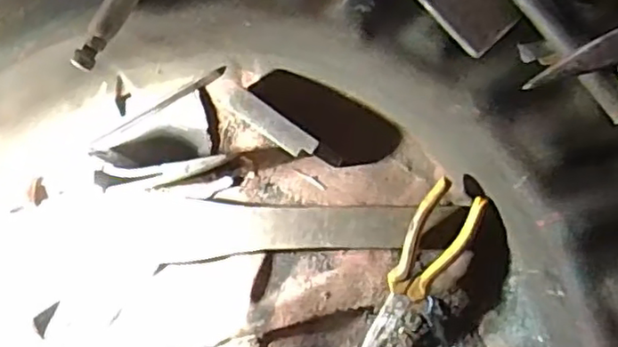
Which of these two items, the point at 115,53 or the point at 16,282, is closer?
the point at 115,53

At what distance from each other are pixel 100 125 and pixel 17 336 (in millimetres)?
228

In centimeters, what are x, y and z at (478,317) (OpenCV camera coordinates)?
(15.3, 13.0, 58.3)

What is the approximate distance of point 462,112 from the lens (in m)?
0.463

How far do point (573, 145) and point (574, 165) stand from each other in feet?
0.046

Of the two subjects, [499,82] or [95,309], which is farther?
[95,309]

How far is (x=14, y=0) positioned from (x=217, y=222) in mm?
251

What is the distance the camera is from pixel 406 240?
1.839 feet

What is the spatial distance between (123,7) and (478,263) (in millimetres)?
363

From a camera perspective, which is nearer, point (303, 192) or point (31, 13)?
point (31, 13)

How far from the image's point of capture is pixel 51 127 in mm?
620

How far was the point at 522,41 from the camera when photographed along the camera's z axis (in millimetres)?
444

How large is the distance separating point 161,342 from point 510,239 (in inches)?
12.94

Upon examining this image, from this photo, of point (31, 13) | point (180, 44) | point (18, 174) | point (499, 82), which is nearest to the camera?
point (499, 82)

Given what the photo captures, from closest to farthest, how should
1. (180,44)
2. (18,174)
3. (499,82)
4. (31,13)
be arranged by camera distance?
(499,82) < (31,13) < (180,44) < (18,174)

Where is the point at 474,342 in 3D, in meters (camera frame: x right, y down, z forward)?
(0.149, 0.153, 0.583)

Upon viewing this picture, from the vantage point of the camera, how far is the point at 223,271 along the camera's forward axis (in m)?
0.598

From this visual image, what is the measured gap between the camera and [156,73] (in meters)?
0.613

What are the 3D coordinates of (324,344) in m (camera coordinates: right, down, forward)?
(0.014, 0.156, 0.590)

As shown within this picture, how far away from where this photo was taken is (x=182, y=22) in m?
0.514

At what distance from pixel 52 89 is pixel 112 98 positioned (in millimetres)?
53

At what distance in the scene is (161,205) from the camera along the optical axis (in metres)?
0.625

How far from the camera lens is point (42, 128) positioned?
24.39 inches
